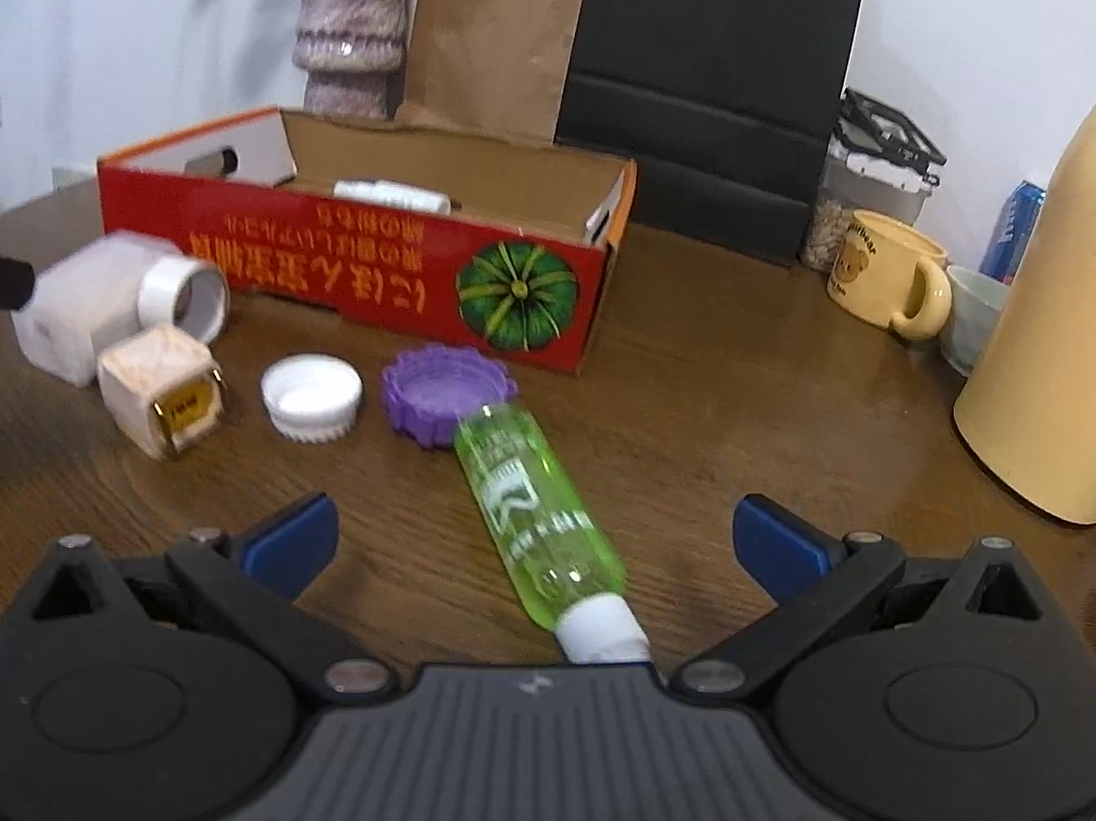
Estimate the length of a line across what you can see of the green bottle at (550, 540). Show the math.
Real size ≈ 3.0 cm
Opposite edges: (504, 564), (591, 520)
Apparent size = √((591 - 504)² + (564 - 520)²) = 97 px
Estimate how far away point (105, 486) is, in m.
0.185
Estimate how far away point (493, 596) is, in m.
0.186
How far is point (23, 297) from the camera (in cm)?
15.7
